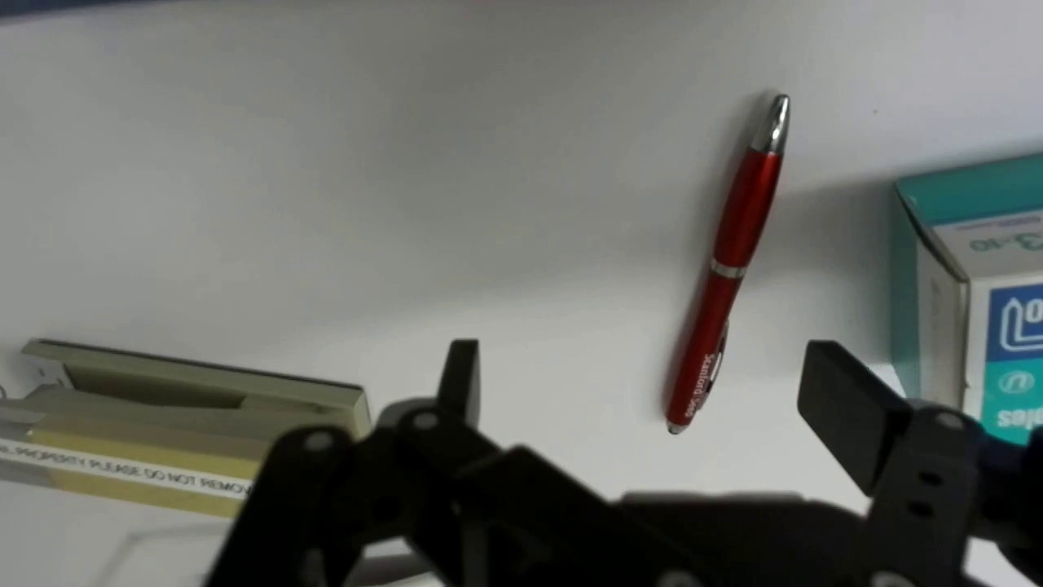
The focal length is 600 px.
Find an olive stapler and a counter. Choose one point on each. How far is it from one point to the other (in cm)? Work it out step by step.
Olive stapler: pixel (163, 444), depth ≈ 24.4 cm
Counter: pixel (390, 204), depth ≈ 22.1 cm
Offset in the image plane ≈ 13.6 cm
Depth offset = 24.4 − 22.1 = 2.3 cm
Total distance = √(offset in the image plane² + depth offset²) = √(13.6² + 2.3²) = 13.8 cm
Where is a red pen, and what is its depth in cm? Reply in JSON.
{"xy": [728, 264], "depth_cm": 20.0}
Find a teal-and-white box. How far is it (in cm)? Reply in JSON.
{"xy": [982, 302], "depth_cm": 13.6}
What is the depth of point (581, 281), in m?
0.224
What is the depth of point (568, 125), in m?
0.192
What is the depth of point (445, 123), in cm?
20.0
